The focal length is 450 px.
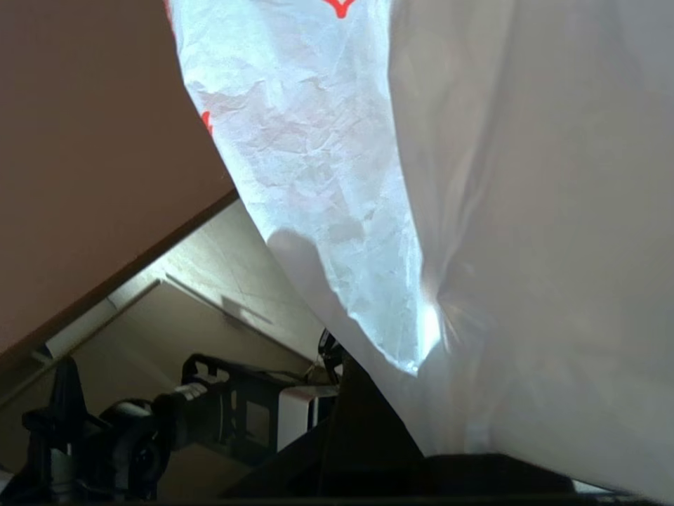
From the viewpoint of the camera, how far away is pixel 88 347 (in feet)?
4.524

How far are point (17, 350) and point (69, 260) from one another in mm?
140

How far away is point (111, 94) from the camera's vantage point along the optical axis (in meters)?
0.735

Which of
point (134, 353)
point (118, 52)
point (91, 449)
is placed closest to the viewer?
point (91, 449)

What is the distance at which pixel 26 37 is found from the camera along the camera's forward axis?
0.639m

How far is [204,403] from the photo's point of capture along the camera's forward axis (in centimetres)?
70.4

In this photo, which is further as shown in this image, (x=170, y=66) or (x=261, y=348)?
(x=261, y=348)

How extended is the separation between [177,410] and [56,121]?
17.59 inches

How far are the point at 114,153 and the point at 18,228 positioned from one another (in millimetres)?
176

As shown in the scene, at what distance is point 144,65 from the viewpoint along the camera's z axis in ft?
2.535

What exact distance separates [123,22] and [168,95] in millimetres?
123

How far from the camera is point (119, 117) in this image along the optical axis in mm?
749

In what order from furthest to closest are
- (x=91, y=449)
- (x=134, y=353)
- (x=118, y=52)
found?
(x=134, y=353), (x=118, y=52), (x=91, y=449)

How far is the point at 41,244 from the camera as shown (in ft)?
2.230

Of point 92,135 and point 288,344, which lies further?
point 288,344

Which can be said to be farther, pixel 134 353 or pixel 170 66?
pixel 134 353

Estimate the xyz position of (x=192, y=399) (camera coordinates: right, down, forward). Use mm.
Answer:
(-214, 218, 695)

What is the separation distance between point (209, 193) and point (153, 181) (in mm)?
118

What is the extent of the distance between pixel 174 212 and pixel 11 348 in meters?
0.317

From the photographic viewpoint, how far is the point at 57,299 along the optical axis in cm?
70.0

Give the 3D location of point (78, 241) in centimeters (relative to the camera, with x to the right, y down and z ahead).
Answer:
(-38.8, -1.8, 71.9)

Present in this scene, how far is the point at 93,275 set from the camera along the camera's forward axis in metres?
0.739

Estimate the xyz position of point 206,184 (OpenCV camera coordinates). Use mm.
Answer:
(-248, -131, 895)
